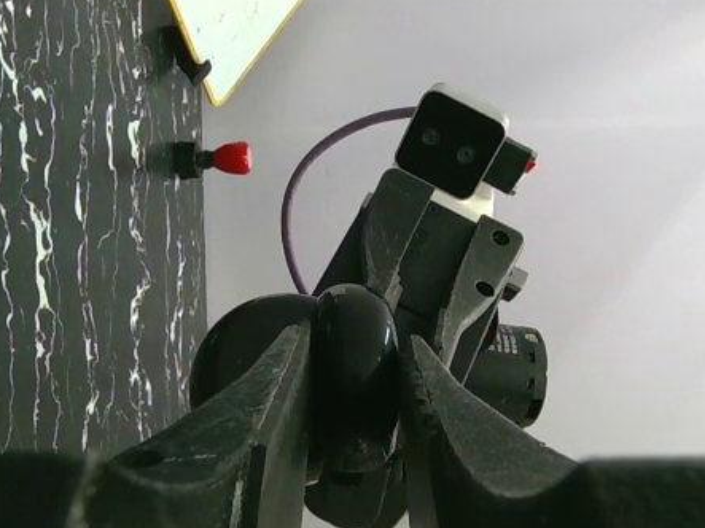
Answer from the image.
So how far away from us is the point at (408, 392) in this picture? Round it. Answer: about 0.11 m
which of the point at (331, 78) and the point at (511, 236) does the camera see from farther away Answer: the point at (331, 78)
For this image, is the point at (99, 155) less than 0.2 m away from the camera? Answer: no
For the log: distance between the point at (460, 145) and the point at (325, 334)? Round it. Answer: about 0.17 m
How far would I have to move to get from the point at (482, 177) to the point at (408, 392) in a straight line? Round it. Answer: about 0.19 m
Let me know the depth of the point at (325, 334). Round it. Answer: about 0.14 m
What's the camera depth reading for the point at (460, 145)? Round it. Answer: about 0.29 m
